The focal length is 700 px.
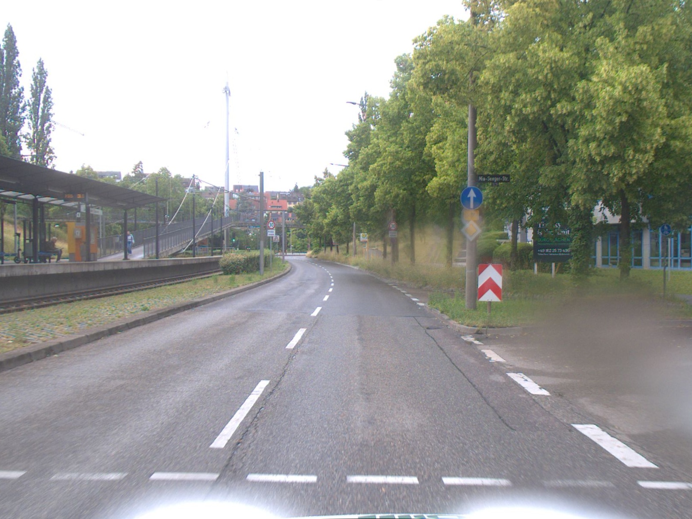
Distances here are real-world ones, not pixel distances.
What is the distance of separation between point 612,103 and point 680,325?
5.97 meters

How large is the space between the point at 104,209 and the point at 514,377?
3219cm

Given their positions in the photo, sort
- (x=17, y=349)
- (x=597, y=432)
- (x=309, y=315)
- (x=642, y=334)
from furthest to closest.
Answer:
(x=309, y=315) > (x=642, y=334) > (x=17, y=349) > (x=597, y=432)

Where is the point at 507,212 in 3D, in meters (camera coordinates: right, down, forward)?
(7.25, -2.03, 31.09)

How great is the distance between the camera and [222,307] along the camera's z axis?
2046 centimetres

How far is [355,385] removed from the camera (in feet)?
28.6

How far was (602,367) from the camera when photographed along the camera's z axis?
33.9 ft

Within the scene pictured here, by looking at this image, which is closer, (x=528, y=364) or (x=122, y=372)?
(x=122, y=372)

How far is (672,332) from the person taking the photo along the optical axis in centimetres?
1512

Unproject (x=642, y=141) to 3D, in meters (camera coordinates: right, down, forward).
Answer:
(5.82, -2.21, 13.48)

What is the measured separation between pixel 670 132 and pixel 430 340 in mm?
7439

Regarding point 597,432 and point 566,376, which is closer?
point 597,432

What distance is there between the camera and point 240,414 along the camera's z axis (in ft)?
22.6

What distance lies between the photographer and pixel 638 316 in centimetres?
1645

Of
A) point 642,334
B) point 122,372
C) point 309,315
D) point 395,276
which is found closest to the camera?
point 122,372

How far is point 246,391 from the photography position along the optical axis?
810cm

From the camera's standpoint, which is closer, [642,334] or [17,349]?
[17,349]

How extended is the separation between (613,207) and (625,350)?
1703cm

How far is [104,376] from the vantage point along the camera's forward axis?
29.1 ft

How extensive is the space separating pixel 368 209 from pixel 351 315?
26.4 m

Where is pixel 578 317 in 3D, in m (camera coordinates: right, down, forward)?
(5.43, 1.29, 16.10)

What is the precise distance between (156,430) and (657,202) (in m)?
16.0

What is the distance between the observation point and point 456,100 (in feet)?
55.2
